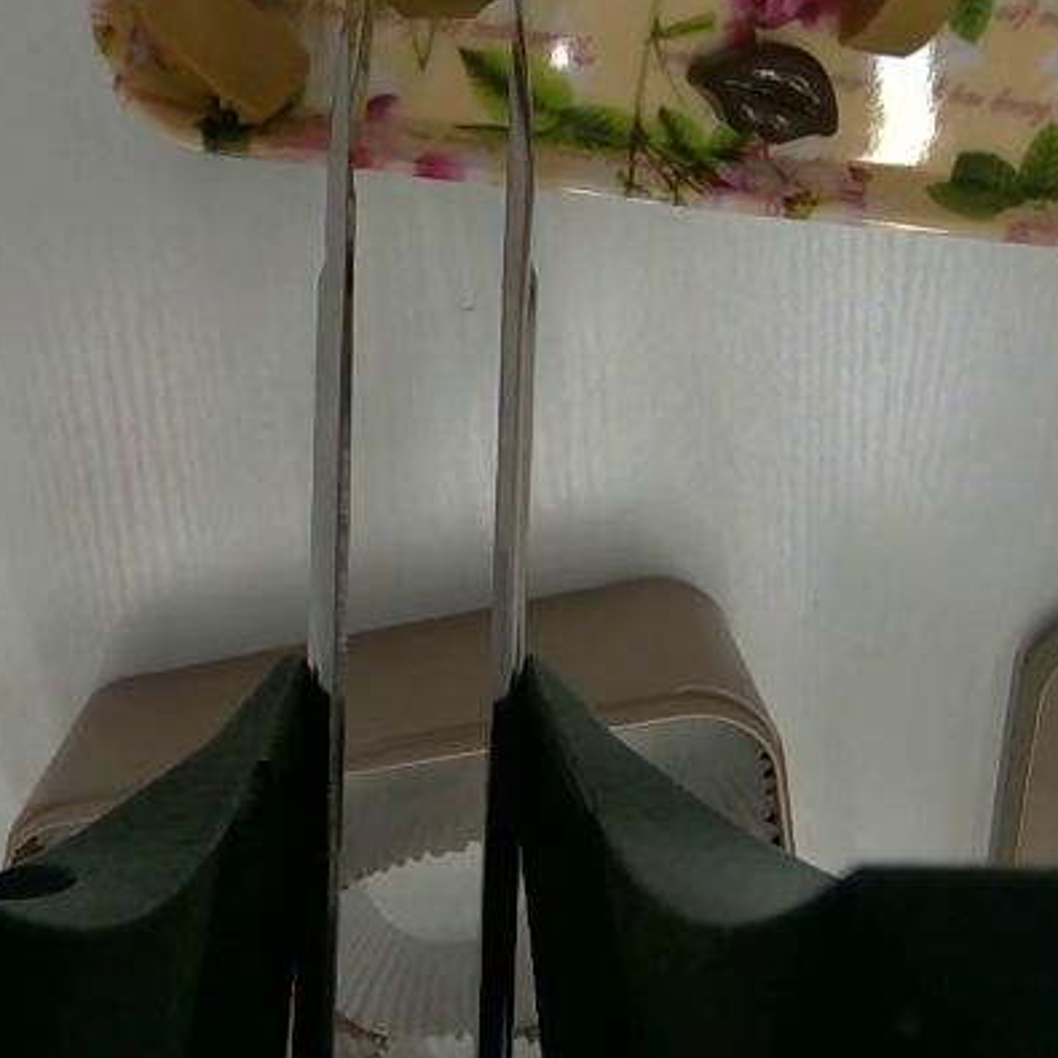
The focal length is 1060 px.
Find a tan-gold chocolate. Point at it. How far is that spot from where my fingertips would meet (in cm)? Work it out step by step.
Where the fingertips would meet: at (412, 681), depth ≈ 14.9 cm
Tan-gold chocolate: at (199, 17), depth ≈ 20.4 cm
Ahead = object depth - fingertip depth = 20.4 - 14.9 = 5.5 cm
Right of the fingertips ≈ -4.3 cm
Down from the fingertips ≈ -12.3 cm
Total distance = √(ahead² + right² + down²) = √(5.5² + (-4.3)² + (-12.3)²) = 14.1 cm
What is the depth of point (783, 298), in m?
0.241
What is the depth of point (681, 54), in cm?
21.8
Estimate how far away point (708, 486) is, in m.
0.261
